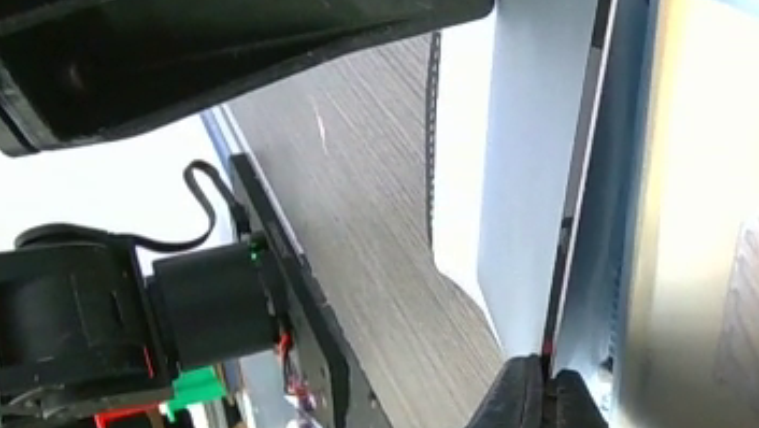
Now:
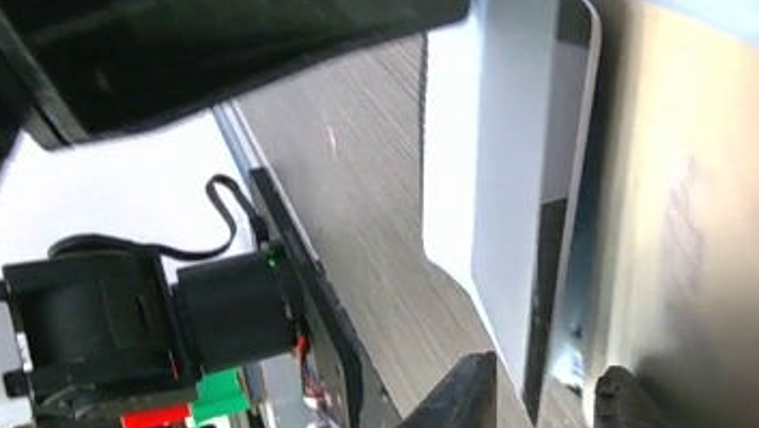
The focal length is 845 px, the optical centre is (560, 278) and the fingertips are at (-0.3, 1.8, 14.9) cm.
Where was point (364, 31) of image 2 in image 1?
[375, 26]
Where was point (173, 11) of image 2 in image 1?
out of view
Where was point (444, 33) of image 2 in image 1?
[460, 26]
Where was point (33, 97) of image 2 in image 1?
out of view
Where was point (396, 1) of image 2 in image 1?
out of view
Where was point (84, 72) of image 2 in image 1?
[53, 67]
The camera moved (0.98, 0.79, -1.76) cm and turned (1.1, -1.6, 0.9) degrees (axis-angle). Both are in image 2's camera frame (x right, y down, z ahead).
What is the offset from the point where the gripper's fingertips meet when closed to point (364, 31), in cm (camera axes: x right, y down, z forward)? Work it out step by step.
Same point in image 1: (375, 26)
Lens distortion: small
With the camera's turn undone = (375, 26) rotated by (-1.1, 1.6, -0.9) degrees = (397, 48)
Parallax in x = 397 - 364 = 33 px
Pixels from centre = 397 - 560 = -163 px
Depth = (focal length · move right - pixels from centre · move ahead) / parallax = (845 · 0.98 - (-163) · (-1.76)) / 33 = (828.1 - 286.88) / 33 = 541.22 / 33 = 16.4 cm
Right of the camera = (x - centre x) · depth / focal length = (364 - 560) · 16.4 / 845 = -3.8 cm
Down from the camera = (y - centre y) · depth / focal length = (31 - 278) · 16.4 / 845 = -4.8 cm
Offset = (right, down, depth) - fingertips = (-3.8, -4.8, 16.4) - (-0.3, 1.8, 14.9) = (-3.5, -6.6, 1.5) cm
Between the fingers? no
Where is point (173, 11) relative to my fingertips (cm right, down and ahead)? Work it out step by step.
Same point in image 1: out of view, so can't triangulate
Depth ≈ 15.5 cm
Right of the camera = (x - centre x) · depth / focal length = (173 - 560) · 15.5 / 845 = -7.1 cm
Down from the camera = (y - centre y) · depth / focal length = (11 - 278) · 15.5 / 845 = -4.9 cm
Offset = (right, down, depth) - fingertips = (-7.1, -4.9, 15.5) - (-0.3, 1.8, 14.9) = (-6.8, -6.7, 0.6) cm
Between the fingers? no
